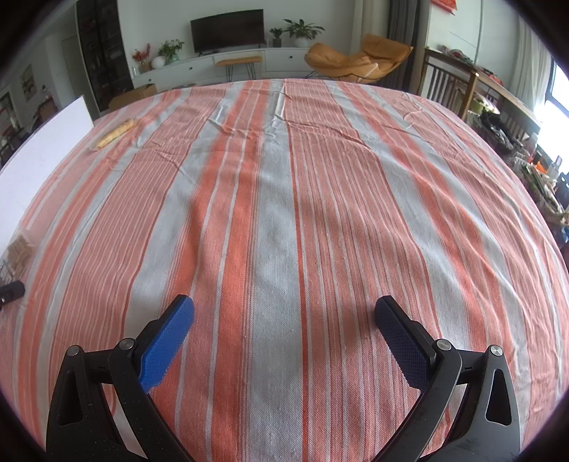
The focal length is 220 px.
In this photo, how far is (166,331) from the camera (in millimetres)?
77

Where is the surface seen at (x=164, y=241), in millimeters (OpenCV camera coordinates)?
(-83, 4, 141)

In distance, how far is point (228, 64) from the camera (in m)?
1.753

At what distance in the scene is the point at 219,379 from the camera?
89 mm

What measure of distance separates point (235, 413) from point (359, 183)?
0.181 metres

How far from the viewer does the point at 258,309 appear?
113mm

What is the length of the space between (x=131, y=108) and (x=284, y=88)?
369 mm

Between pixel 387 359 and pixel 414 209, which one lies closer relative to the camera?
pixel 387 359

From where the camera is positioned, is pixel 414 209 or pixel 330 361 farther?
pixel 414 209

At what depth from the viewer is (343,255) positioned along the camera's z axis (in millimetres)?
130

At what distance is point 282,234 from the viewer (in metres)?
0.142

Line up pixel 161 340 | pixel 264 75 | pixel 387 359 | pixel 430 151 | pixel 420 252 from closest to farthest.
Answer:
pixel 161 340 → pixel 387 359 → pixel 420 252 → pixel 430 151 → pixel 264 75

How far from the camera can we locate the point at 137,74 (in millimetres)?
1801

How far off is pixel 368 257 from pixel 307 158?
0.110 meters

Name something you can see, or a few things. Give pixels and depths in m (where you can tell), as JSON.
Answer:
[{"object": "dark television", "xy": [227, 25]}, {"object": "orange lounge chair", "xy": [355, 59]}, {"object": "orange-and-grey striped tablecloth", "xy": [284, 213], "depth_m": 0.153}]

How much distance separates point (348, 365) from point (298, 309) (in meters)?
0.041

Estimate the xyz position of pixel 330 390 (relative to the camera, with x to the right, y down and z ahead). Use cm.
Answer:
(2.4, 7.5, 8.6)

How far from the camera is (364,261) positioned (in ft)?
0.416
